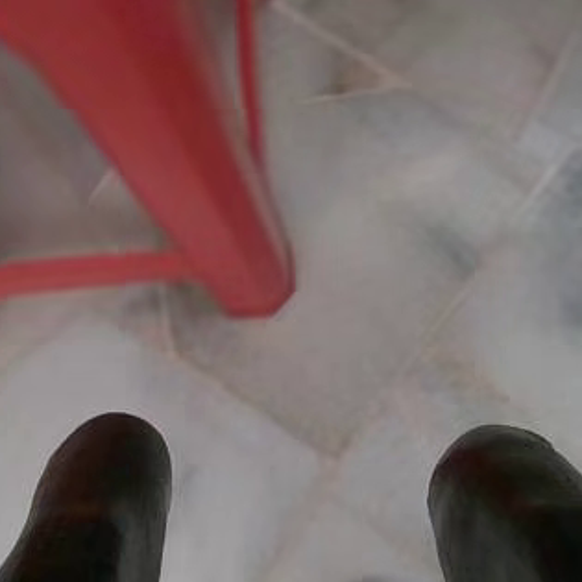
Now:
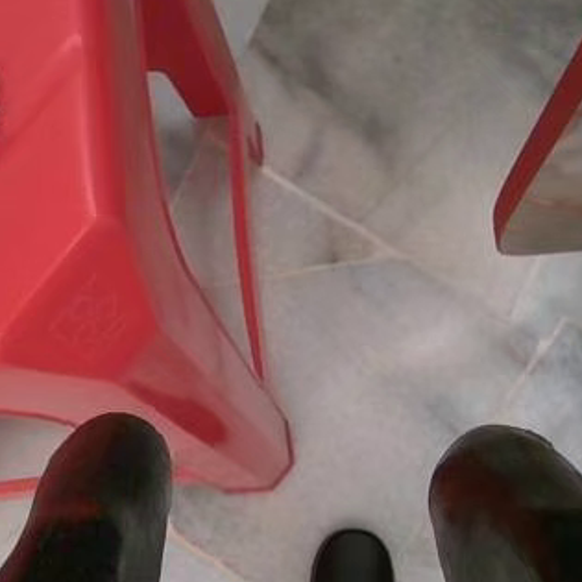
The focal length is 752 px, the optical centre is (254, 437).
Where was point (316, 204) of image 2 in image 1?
[325, 37]
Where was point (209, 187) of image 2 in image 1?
[219, 20]
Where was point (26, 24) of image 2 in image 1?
out of view
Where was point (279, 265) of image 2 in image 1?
[287, 97]
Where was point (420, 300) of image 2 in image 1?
[426, 129]
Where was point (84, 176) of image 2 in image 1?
out of view
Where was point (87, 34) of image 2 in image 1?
out of view
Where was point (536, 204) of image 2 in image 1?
out of view
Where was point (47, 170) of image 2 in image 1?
out of view
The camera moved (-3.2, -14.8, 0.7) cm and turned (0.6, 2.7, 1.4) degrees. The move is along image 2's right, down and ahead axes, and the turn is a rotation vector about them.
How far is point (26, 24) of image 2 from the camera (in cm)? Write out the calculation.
Match in image 1: out of view, so can't triangulate
Estimated depth ≈ 22.6 cm
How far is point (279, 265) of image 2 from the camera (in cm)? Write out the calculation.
Match in image 1: (287, 97)
Lens distortion: small
Corrected for the turn = (287, 97) rotated by (-0.6, -2.7, -1.4) degrees = (243, 106)
Parallax in y = 106 − 265 = -159 px
Pixels from centre = 106 − 437 = -331 px
Depth = (focal length × move down − pixels from centre × move ahead) / parallax = (752 × (-14.8) − (-331) × 0.7) / (-159) = (-11129.6 − (-231.7)) / (-159) = -10897.9 / (-159) = 68.5 cm
